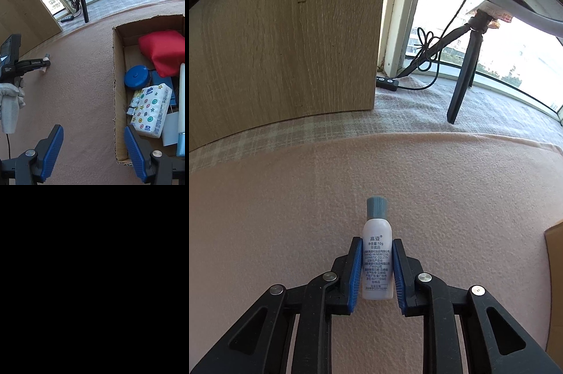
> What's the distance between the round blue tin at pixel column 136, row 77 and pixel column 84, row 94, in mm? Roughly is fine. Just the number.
127
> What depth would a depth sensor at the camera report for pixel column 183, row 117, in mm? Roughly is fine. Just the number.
140
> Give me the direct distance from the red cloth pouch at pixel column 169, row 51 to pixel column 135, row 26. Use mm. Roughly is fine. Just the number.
107
